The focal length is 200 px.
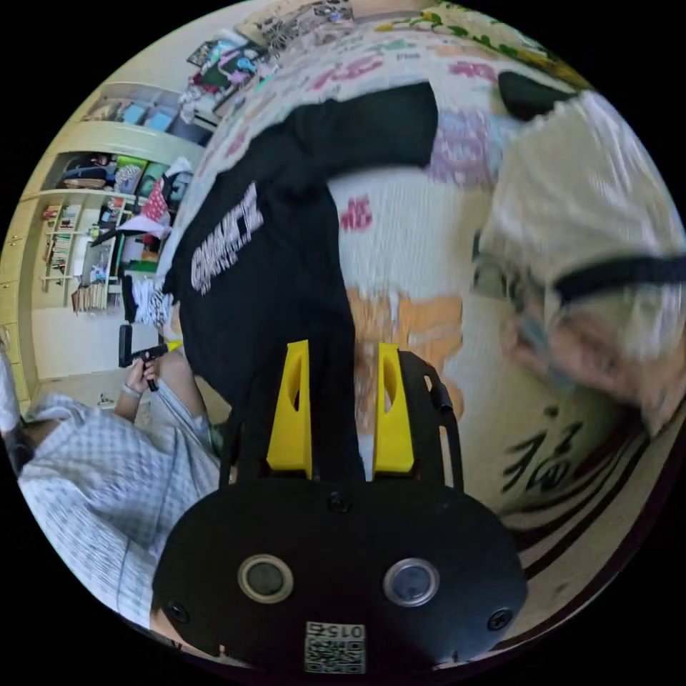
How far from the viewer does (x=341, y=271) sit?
0.668 ft

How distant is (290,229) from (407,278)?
0.170m

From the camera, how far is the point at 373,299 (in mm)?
189

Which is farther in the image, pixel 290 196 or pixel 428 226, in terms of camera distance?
pixel 290 196

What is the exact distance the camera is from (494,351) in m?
0.142

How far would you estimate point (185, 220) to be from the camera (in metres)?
0.497

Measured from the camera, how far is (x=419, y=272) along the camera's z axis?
0.545 feet

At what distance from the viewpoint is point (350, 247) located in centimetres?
19.7

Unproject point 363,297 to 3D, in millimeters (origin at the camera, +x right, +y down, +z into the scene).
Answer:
(19, -51, 193)

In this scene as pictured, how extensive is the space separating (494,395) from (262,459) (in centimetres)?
17.7

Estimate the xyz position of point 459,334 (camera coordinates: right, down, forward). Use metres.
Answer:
(0.099, -0.012, 0.155)

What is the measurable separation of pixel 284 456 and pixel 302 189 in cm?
29.6

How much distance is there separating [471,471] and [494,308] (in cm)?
15.2

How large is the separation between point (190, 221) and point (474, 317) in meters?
0.794

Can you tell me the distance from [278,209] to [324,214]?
0.086 m

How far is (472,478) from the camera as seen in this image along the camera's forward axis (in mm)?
148

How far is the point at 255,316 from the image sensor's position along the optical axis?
274 mm

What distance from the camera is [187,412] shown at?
1.381ft

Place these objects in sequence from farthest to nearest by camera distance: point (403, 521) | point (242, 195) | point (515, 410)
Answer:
point (242, 195) → point (515, 410) → point (403, 521)

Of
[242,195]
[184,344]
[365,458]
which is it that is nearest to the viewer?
[365,458]

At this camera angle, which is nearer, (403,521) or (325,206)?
(403,521)

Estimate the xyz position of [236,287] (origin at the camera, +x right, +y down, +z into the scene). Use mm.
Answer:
(-180, -102, 298)
